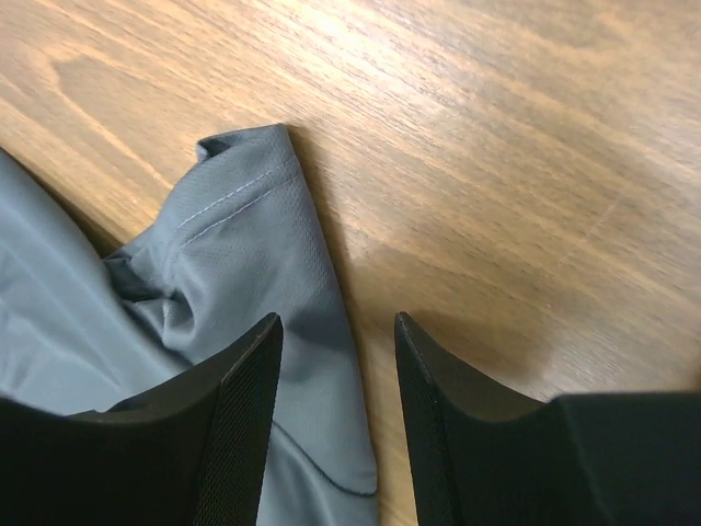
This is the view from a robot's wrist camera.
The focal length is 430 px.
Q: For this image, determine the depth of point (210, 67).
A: 0.156m
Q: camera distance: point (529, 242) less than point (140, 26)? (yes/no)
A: yes
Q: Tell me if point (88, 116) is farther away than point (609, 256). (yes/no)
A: yes
